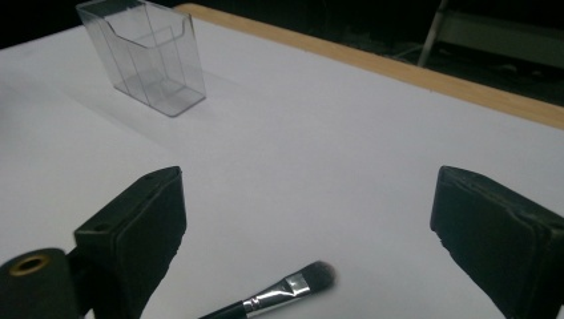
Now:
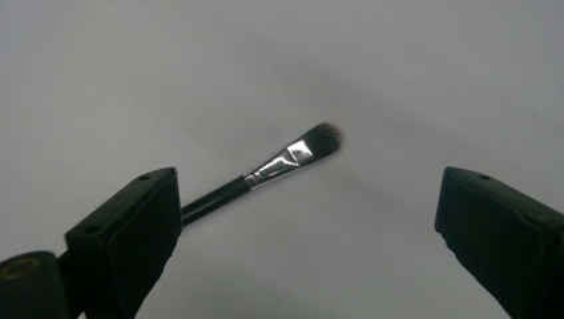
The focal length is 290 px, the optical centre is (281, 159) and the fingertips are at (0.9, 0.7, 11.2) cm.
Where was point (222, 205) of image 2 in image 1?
out of view
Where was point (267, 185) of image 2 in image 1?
[263, 314]
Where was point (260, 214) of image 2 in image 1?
out of view
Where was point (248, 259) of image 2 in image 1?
out of view
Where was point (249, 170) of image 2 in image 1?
[247, 296]
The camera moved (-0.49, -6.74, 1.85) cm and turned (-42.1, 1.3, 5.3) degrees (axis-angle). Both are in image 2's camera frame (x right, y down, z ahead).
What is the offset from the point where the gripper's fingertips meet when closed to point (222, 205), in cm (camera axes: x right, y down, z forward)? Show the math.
Match in image 1: out of view, so can't triangulate
Depth by eye ≈ 18.9 cm
Right of the camera = (x − centre x) × depth / focal length = (222 − 281) × 18.9 / 290 = -3.8 cm
Down from the camera = (y − centre y) × depth / focal length = (205 − 159) × 18.9 / 290 = 3.0 cm
From the fingertips = (right, down, depth) − fingertips = (-3.8, 3.0, 18.9) − (0.9, 0.7, 11.2) = (-4.7, 2.3, 7.7) cm
Would closing now pinch that exact spot? no
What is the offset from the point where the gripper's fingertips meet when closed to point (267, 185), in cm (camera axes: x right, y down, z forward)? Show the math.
Match in image 1: (263, 314)
Lens distortion: small
Without the rotation = (263, 314) rotated by (42.1, -1.3, -5.3) degrees = (261, 88)
Parallax in y = 88 − 185 = -97 px
Pixels from centre = 88 − 159 = -71 px
Depth = (focal length × move down − pixels from centre × move ahead) / parallax = (290 × (-6.74) − (-71) × 1.85) / (-97) = (-1954.6 − (-131.35)) / (-97) = -1823.25 / (-97) = 18.8 cm
Right of the camera = (x − centre x) × depth / focal length = (267 − 281) × 18.8 / 290 = -0.9 cm
Down from the camera = (y − centre y) × depth / focal length = (185 − 159) × 18.8 / 290 = 1.7 cm
From the fingertips = (right, down, depth) − fingertips = (-0.9, 1.7, 18.8) − (0.9, 0.7, 11.2) = (-1.8, 1.0, 7.6) cm
Would closing now pinch that exact spot? no
